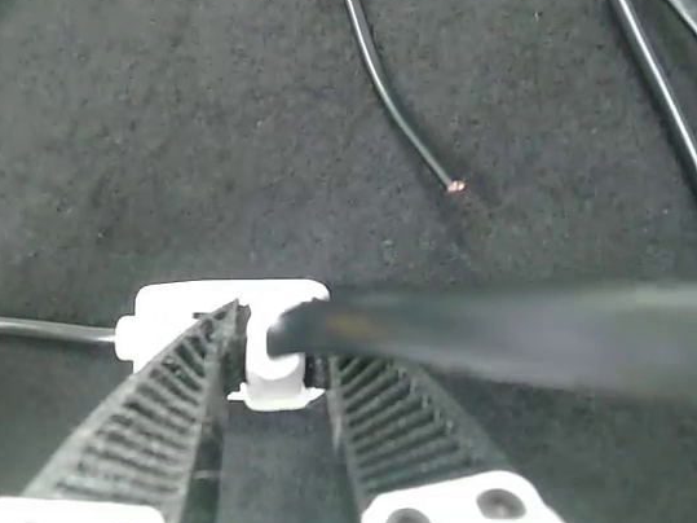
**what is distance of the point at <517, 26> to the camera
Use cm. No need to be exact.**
Approximately 16 cm.

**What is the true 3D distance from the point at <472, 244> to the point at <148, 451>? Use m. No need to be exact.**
Best guess: 0.10 m.

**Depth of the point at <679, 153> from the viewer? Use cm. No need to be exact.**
Roughly 16 cm.

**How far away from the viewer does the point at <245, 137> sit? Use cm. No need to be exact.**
17 cm or so.

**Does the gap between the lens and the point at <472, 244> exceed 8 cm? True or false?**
true

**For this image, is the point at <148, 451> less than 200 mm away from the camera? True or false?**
true

